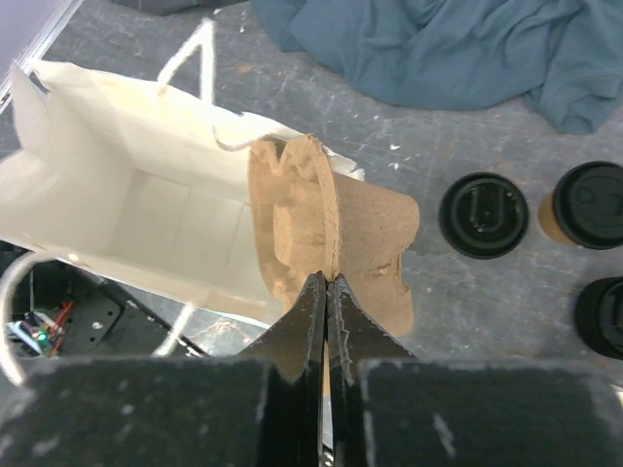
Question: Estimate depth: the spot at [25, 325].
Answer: I'd say 22.6 inches.

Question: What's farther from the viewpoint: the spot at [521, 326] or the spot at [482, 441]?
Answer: The more distant is the spot at [521, 326].

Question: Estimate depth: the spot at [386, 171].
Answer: About 20.8 inches from the camera.

